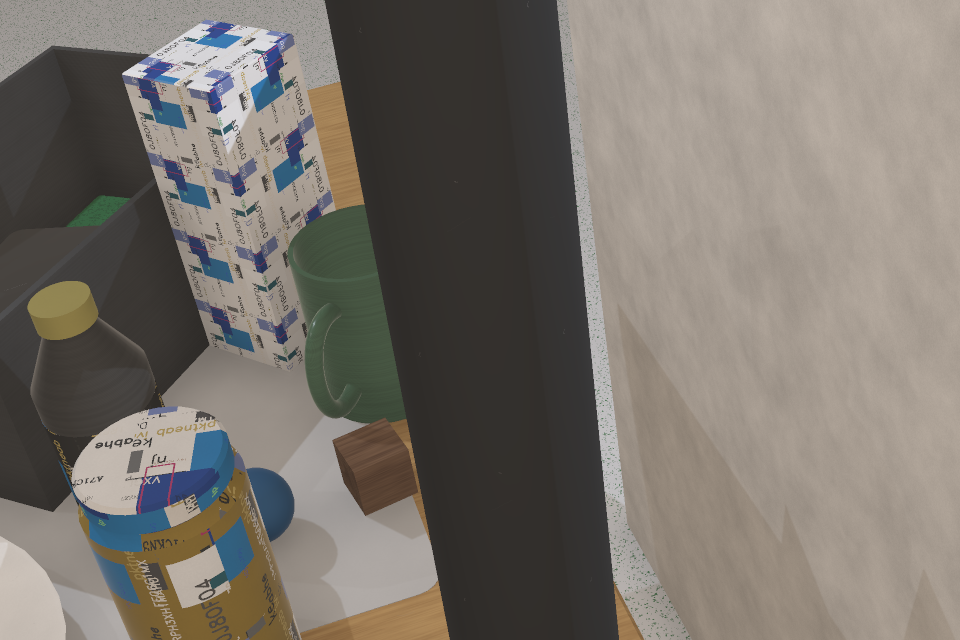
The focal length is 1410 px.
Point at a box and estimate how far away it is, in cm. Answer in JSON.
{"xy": [235, 177], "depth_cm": 77.5}
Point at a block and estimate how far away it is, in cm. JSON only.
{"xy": [375, 466], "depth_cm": 73.2}
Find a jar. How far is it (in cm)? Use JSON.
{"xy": [180, 531], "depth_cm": 57.6}
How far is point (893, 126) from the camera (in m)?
0.694
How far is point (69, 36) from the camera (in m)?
2.904
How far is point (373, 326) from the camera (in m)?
0.764
